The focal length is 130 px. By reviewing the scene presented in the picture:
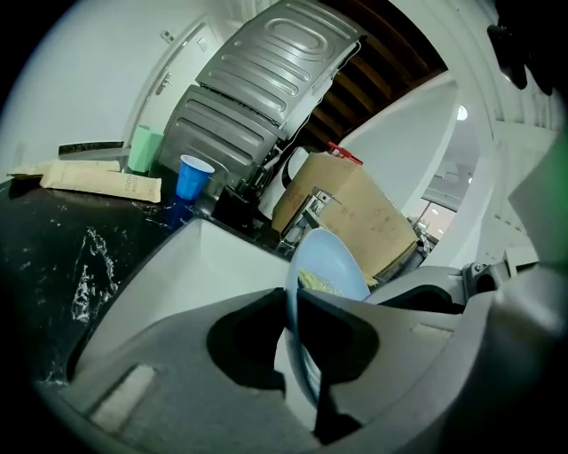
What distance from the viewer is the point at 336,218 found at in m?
0.41

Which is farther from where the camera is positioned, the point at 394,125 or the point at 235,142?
the point at 394,125

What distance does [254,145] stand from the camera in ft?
1.70

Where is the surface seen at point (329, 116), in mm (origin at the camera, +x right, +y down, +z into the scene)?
(602, -1476, 1513)

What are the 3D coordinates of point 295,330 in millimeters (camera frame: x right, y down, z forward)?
(8, 85, 89)

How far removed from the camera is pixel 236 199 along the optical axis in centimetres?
26.1

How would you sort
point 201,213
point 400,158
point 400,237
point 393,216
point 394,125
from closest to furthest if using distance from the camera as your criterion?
point 201,213, point 393,216, point 400,237, point 400,158, point 394,125

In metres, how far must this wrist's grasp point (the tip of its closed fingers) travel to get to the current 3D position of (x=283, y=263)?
0.22

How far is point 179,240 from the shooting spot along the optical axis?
190mm

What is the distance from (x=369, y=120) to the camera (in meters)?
1.28

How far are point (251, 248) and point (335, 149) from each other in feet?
2.08

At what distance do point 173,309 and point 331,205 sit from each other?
0.44 metres

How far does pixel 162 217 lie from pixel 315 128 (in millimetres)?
2236

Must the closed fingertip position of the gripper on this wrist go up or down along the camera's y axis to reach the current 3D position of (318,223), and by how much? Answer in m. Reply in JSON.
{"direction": "up", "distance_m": 0.052}

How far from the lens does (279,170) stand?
1.33 m

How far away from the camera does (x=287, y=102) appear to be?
449 mm

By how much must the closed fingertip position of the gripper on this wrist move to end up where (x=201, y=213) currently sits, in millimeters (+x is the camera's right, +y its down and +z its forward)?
(-179, -74, 137)

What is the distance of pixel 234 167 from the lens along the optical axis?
1.788 ft

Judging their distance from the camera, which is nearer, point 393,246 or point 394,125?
point 393,246

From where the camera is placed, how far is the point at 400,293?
0.298 ft

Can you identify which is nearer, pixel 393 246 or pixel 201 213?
pixel 201 213

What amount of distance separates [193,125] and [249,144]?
277 mm

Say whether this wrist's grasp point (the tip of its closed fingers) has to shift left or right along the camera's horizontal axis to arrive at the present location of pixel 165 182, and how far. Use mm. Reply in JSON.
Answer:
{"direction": "left", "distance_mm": 283}

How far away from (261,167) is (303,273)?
223 mm

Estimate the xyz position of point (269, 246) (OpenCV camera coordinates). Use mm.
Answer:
(-39, 56, 310)

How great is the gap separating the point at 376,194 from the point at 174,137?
2.781ft

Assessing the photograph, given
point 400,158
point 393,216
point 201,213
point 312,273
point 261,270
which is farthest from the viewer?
point 400,158
